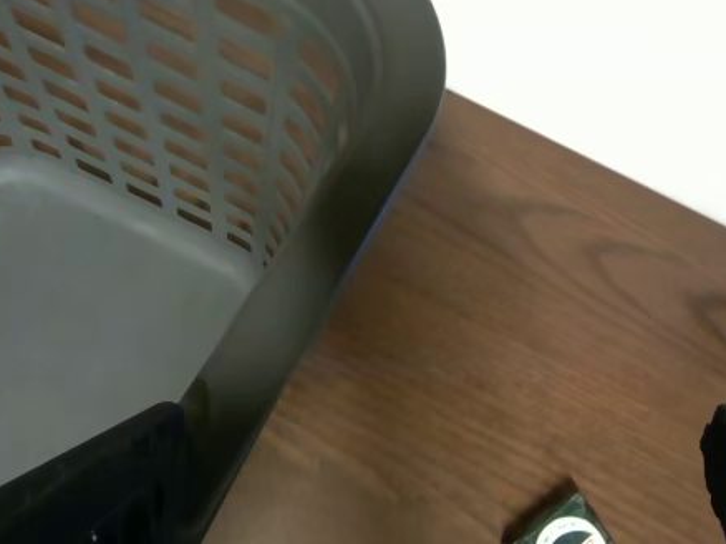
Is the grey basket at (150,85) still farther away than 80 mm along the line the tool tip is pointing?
Yes.

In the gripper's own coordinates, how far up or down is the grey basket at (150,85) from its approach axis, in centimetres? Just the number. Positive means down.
-2.9

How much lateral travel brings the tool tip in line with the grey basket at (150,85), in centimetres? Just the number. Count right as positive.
-13.7

